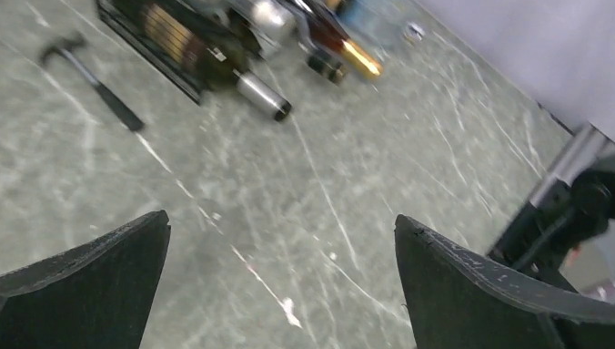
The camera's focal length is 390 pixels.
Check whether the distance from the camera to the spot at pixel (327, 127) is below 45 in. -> Yes
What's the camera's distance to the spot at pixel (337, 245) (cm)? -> Somewhere near 47.1 cm.
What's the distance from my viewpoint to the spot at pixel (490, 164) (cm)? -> About 61.1 cm from the camera.
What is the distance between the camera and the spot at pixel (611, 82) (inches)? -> Depth: 26.8 in.
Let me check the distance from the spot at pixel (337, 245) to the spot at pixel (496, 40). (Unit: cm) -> Somewhere around 56.5 cm.
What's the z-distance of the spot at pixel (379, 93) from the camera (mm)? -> It's roughly 620 mm from the lens.
